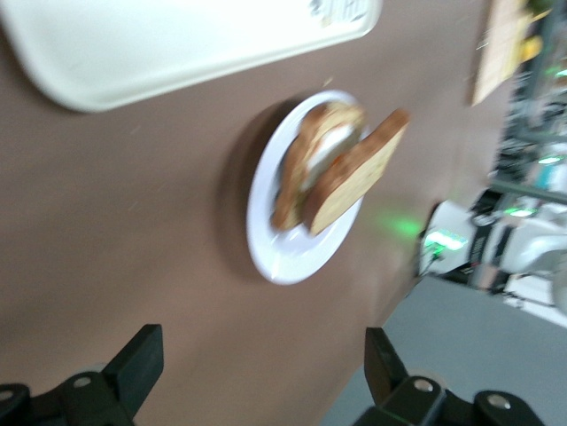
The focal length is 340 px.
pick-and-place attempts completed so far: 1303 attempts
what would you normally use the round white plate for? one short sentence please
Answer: it's normally used for holding or serving food.
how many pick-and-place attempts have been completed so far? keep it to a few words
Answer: 1303 attempts
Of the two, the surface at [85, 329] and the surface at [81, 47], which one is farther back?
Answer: surface at [85, 329]
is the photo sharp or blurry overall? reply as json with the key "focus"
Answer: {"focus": "blurry"}
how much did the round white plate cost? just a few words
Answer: can't tell from the photo
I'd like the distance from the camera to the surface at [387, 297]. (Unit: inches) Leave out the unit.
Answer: 32.6
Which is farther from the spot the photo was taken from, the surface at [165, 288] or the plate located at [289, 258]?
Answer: plate located at [289, 258]
